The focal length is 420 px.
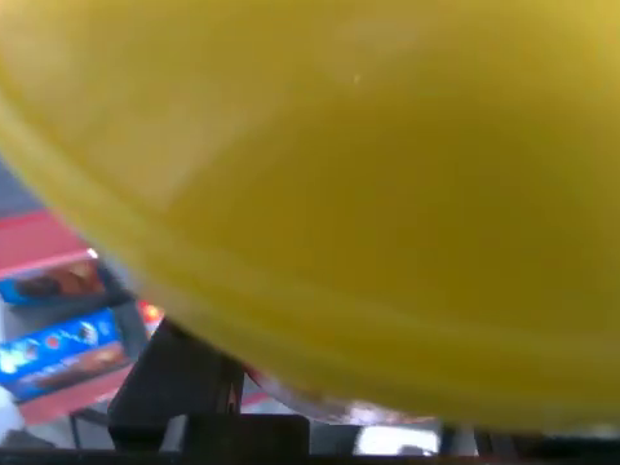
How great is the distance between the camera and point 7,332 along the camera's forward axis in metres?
0.571

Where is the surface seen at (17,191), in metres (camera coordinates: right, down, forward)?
(-0.193, -0.027, 0.281)

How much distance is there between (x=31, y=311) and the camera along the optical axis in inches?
22.87

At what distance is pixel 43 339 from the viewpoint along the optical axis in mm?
511

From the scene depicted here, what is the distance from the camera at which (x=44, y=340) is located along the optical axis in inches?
20.10

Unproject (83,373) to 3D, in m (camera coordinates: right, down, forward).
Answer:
(-0.299, 0.186, 0.558)

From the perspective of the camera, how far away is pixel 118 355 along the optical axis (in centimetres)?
57.4

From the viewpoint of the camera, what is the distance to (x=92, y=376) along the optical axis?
0.579m

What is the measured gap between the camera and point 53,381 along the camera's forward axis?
1.763 ft

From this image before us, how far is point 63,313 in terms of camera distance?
596 mm

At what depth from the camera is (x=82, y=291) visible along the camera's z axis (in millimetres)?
603
